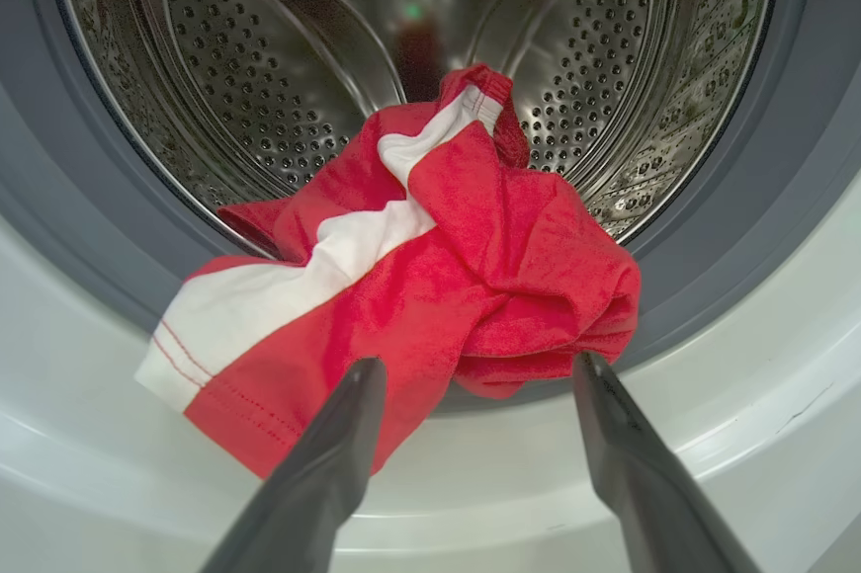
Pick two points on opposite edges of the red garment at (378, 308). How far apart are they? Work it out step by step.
Physical size: about 16.5 cm
Edges: (195, 423), (571, 188)
Apparent size = sqrt((571 - 195)^2 + (423 - 188)^2) = 443 px
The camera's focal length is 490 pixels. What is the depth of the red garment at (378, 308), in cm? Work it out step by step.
Distance from the camera = focal length * physical size / apparent size = 490 * 16.5 / 443 = 18.3 cm
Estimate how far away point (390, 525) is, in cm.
24.6
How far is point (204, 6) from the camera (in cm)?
42.2
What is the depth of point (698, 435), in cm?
25.2
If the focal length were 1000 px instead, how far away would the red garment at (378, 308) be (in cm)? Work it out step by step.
Distance from the camera = focal length * physical size / apparent size = 1000 * 16.5 / 443 = 37.2 cm
